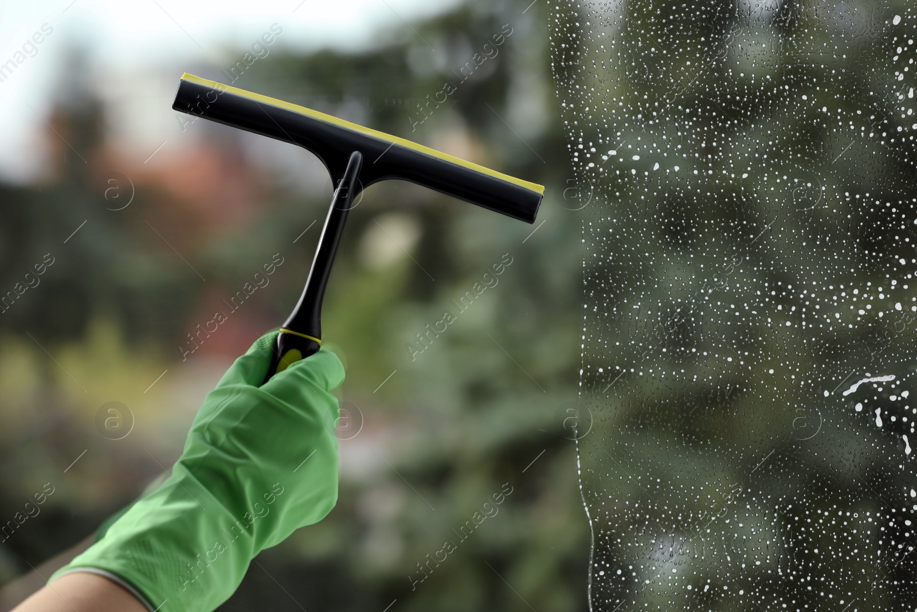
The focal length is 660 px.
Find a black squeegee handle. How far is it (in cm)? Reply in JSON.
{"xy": [314, 292], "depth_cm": 41.8}
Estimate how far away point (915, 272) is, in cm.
53.6
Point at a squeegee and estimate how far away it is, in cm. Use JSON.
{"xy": [348, 178], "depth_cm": 43.4}
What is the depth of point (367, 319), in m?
0.582
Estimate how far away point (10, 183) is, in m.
0.576
